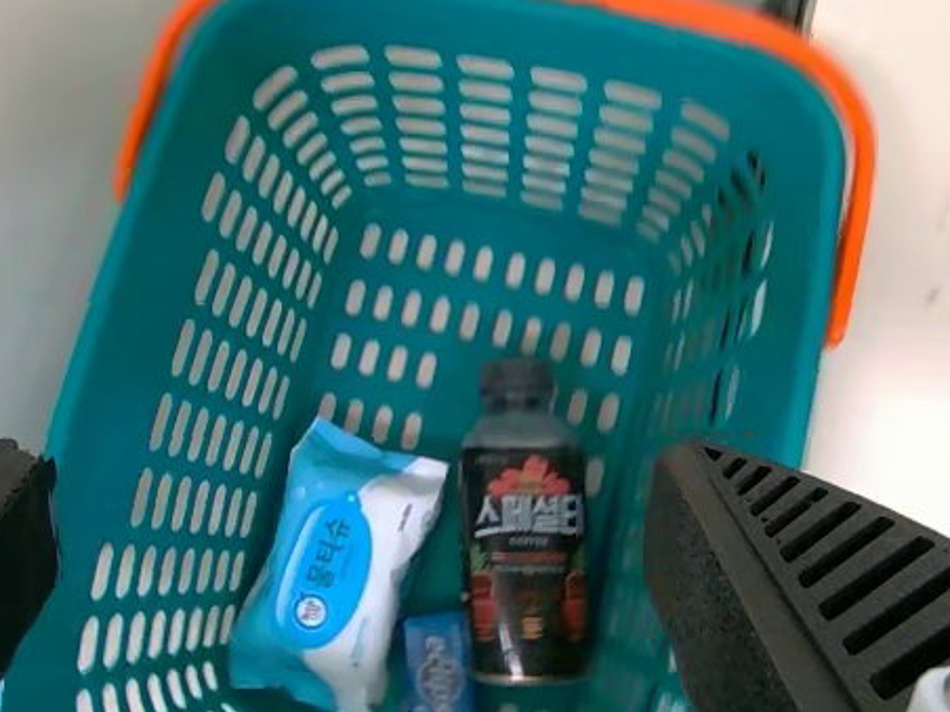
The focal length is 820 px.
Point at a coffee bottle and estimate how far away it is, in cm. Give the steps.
Location: (526, 572)
Endpoints: (520, 360), (527, 683)
Apparent size = sqrt((527 - 520)**2 + (683 - 360)**2) = 323 px
Actual size ~ 16.3 cm
Distance from the camera = focal length * actual size / apparent size = 820 * 16.3 / 323 = 41.4 cm
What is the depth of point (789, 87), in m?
0.31
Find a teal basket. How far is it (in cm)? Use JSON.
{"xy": [450, 26], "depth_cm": 35.5}
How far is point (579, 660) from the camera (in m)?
0.41
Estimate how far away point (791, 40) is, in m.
0.31
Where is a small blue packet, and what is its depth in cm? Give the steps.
Location: (442, 692)
Endpoints: (406, 692), (473, 684)
Apparent size = sqrt((473 - 406)**2 + (692 - 684)**2) = 67 px
Actual size ~ 3.6 cm
Distance from the camera = focal length * actual size / apparent size = 820 * 3.6 / 67 = 44.1 cm
